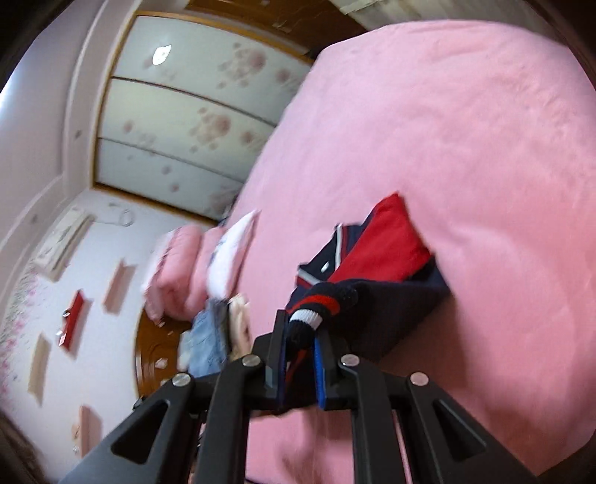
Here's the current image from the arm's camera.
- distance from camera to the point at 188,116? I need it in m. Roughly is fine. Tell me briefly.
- I'd estimate 1.6 metres.
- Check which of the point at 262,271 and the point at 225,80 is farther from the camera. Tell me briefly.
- The point at 225,80 is more distant.
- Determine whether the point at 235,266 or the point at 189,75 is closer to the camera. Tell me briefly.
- I'd say the point at 235,266.
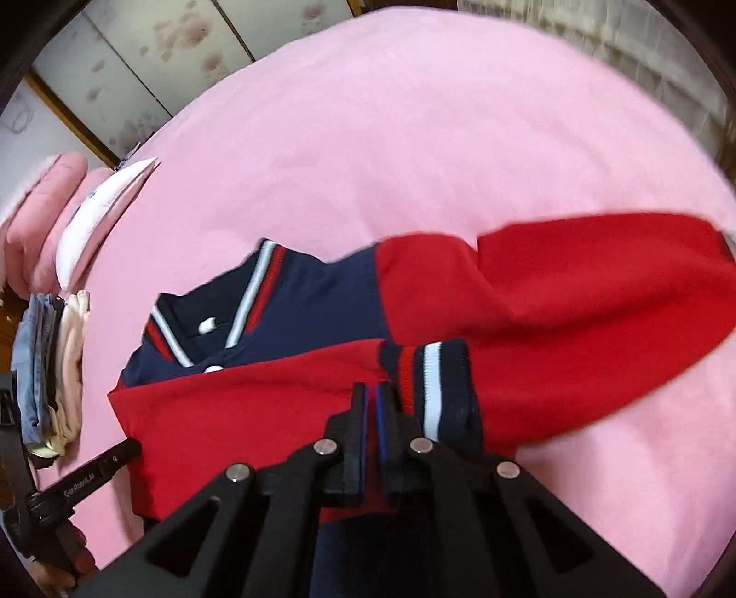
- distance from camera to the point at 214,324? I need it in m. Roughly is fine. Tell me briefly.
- I'd estimate 0.2 metres.
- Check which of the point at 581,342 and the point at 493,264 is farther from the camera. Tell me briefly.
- The point at 493,264 is more distant.
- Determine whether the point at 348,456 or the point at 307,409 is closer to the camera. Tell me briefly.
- I'd say the point at 348,456.
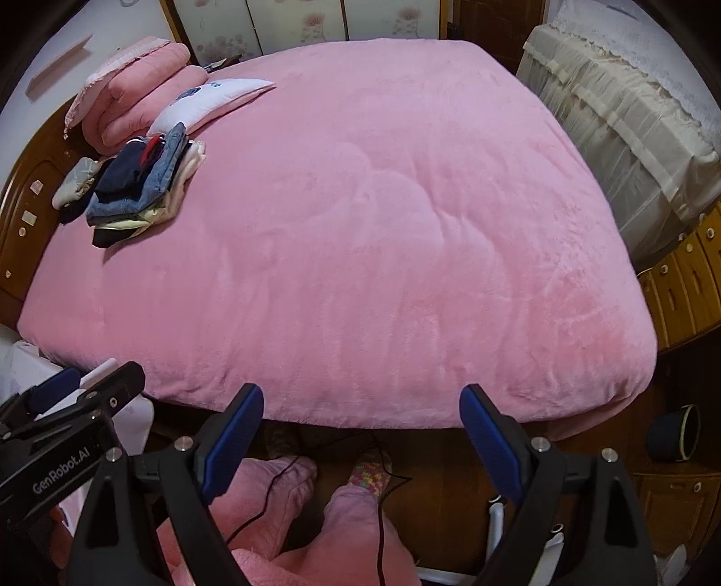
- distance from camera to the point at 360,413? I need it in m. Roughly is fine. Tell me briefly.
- I'd estimate 0.4 metres.
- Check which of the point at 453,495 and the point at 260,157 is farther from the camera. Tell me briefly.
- The point at 453,495 is more distant.
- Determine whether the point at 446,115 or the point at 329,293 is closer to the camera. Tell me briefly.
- I'd say the point at 329,293.
